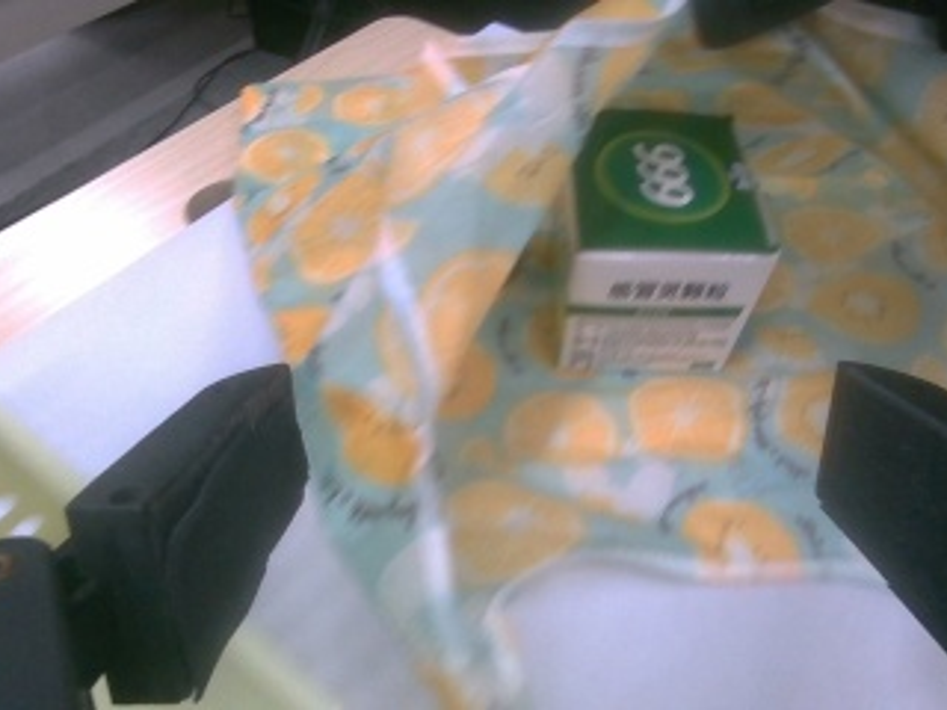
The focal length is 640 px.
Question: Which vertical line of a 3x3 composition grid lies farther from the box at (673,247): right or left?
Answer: Left.

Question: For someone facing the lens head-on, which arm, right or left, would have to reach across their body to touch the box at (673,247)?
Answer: Right.

